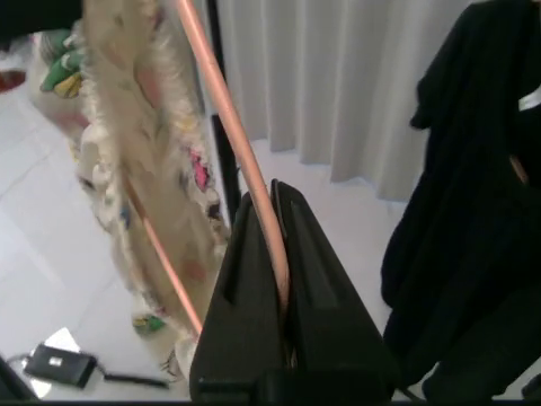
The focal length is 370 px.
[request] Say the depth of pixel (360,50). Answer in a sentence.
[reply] Pixel (360,50) has a depth from the camera of 1.31m.
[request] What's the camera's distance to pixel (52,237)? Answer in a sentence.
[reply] As far as I can tell, pixel (52,237) is 1.51m from the camera.
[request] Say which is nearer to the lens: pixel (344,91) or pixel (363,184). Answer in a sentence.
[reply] Between pixel (344,91) and pixel (363,184), the one that comes first in depth is pixel (344,91).
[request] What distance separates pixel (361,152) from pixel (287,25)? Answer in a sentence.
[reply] distance from pixel (361,152) to pixel (287,25) is roughly 0.61m
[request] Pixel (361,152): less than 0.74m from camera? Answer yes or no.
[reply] No
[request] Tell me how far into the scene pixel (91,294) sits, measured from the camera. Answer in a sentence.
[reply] From where the picture was taken, pixel (91,294) is about 1.31m away.
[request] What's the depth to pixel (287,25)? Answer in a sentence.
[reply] The camera sees pixel (287,25) at a depth of 1.43m.
